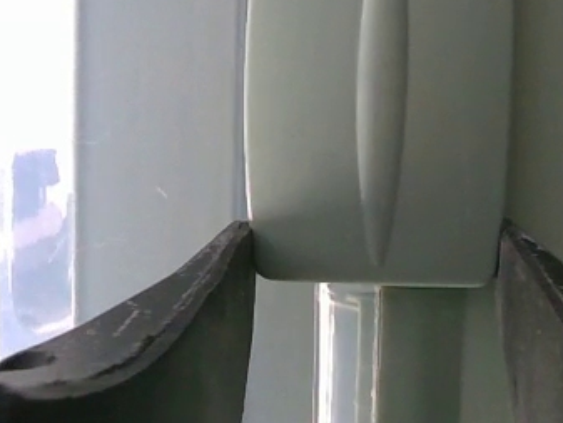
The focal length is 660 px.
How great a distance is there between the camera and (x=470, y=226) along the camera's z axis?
13.0 centimetres

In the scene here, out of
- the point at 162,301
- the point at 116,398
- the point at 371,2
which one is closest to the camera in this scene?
the point at 116,398

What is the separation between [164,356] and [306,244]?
5.4cm

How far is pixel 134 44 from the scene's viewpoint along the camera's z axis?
0.156 metres

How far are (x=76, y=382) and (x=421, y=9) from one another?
0.092 meters

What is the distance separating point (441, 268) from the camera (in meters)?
0.132

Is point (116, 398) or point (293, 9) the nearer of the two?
point (116, 398)

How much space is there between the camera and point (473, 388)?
14.1cm

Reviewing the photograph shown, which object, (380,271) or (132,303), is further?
(380,271)

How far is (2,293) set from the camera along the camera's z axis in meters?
0.183

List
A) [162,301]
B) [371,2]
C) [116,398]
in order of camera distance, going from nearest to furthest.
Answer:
[116,398] < [162,301] < [371,2]

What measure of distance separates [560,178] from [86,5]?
0.113 metres

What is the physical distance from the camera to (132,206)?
16.9cm

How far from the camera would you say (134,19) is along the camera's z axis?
0.154 m

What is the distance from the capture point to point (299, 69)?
0.131 meters

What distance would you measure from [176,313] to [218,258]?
2.5 centimetres

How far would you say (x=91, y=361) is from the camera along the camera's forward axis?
7.8 cm

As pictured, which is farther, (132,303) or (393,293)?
(393,293)

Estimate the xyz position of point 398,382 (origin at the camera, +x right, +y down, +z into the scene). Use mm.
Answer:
(25, 37, 141)

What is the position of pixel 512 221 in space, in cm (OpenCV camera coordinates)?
(4.9, 0.2, 13.6)

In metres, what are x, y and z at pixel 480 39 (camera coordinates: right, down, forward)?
(0.039, -0.034, 0.124)

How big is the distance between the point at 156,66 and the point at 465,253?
0.272ft

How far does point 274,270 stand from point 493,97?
57mm
